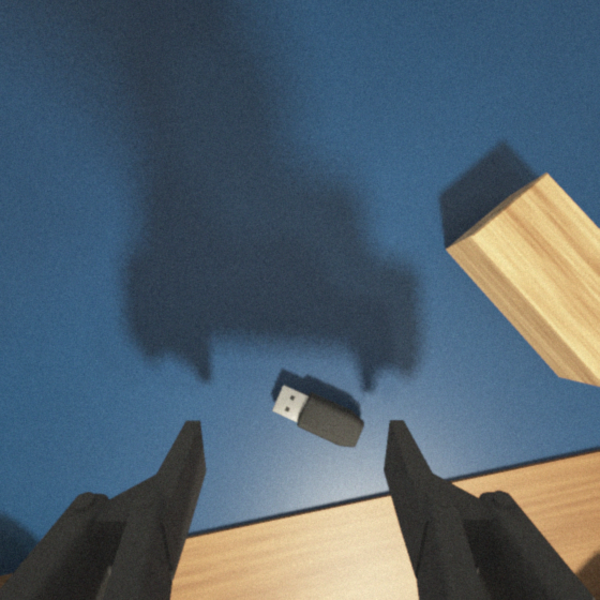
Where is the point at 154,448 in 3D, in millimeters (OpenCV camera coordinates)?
(-65, 67, 158)

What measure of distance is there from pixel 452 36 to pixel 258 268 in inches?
5.47

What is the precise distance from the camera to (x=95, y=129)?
0.550ft

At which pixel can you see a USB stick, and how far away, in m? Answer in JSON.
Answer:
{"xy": [319, 416], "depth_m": 0.146}

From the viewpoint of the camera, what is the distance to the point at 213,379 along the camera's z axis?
159mm

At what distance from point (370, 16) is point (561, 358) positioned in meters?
0.172

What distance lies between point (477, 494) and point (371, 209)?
0.131 m

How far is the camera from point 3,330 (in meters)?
0.164

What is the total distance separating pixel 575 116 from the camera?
0.157 metres

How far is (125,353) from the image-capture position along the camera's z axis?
0.161 meters

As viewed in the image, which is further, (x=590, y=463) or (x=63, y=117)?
(x=63, y=117)

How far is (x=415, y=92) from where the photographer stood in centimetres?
16.1

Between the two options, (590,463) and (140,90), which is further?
(140,90)

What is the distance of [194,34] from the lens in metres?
0.168

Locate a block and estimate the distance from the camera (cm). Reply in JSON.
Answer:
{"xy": [541, 274], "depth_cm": 12.8}

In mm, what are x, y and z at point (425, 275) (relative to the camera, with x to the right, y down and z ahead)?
(56, -11, 157)

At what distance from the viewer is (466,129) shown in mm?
159

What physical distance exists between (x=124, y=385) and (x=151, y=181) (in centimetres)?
9.5
